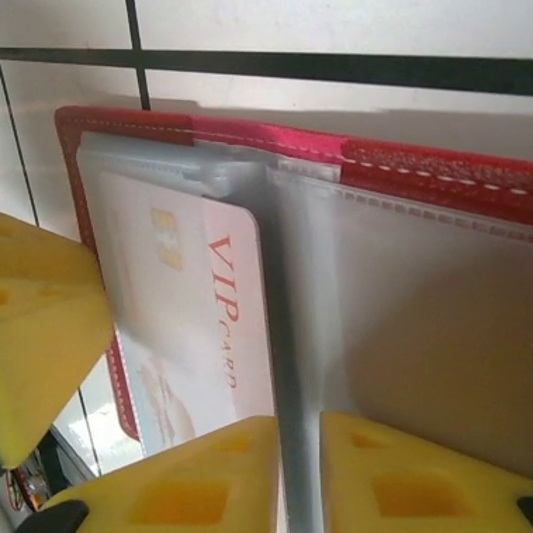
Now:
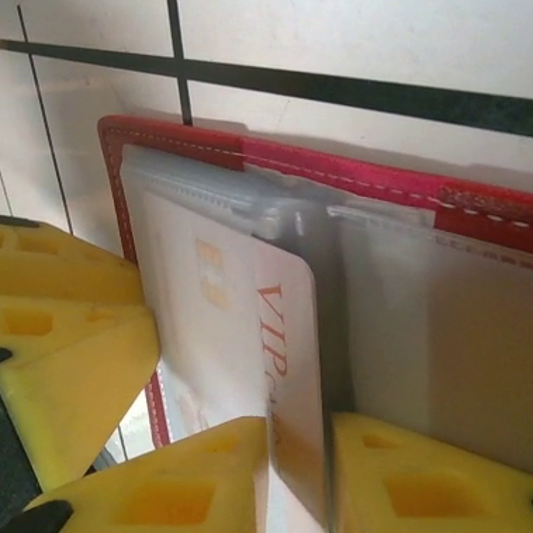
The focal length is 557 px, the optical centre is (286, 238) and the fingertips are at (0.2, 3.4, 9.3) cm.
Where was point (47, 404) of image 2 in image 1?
[2, 368]
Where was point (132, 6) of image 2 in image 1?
[94, 5]
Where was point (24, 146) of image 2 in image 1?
out of view
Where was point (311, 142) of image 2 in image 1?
[251, 113]
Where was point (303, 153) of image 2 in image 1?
[243, 124]
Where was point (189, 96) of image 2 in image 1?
[146, 83]
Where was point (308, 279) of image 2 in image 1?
[253, 227]
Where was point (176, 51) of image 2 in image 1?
[134, 43]
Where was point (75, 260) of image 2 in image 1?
[29, 242]
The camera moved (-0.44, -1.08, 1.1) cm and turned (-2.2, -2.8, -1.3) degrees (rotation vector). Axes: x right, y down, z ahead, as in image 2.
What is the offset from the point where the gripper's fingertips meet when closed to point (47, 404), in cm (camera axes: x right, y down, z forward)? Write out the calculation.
In image 1: (2, 368)
Lens distortion: small
With the camera's turn undone = (2, 368) rotated by (2.2, 2.8, 1.3) degrees = (35, 337)
Shift in y = 337 - 404 = -67 px
Pixels from centre = 337 - 238 = 99 px
Depth = (focal length * move down - pixels from centre * move ahead) / shift = (557 * (-1.08) - 99 * 1.1) / (-67) = (-601.56 - 108.9) / (-67) = -710.46 / (-67) = 10.6 cm
Right of the camera = (x - centre x) * depth / focal length = (47 - 286) * 10.6 / 557 = -4.5 cm
Down from the camera = (y - centre y) * depth / focal length = (404 - 238) * 10.6 / 557 = 3.2 cm
Offset = (right, down, depth) - fingertips = (-4.5, 3.2, 10.6) - (0.2, 3.4, 9.3) = (-4.7, -0.2, 1.3) cm
Between the fingers? maybe
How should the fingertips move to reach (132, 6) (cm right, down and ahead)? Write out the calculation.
In image 1: (94, 5)
Lens distortion: small
With the camera's turn undone = (94, 5) rotated by (2.2, 2.8, 1.3) degrees = (127, -21)
Shift in y = -21 - 6 = -27 px
Pixels from centre = -21 - 238 = -259 px
Depth = (focal length * move down - pixels from centre * move ahead) / shift = (557 * (-1.08) - (-259) * 1.1) / (-27) = (-601.56 - (-284.9)) / (-27) = -316.66 / (-27) = 11.7 cm
Right of the camera = (x - centre x) * depth / focal length = (132 - 286) * 11.7 / 557 = -3.2 cm
Down from the camera = (y - centre y) * depth / focal length = (6 - 238) * 11.7 / 557 = -4.9 cm
Offset = (right, down, depth) - fingertips = (-3.2, -4.9, 11.7) - (0.2, 3.4, 9.3) = (-3.4, -8.3, 2.4) cm
Between the fingers? no
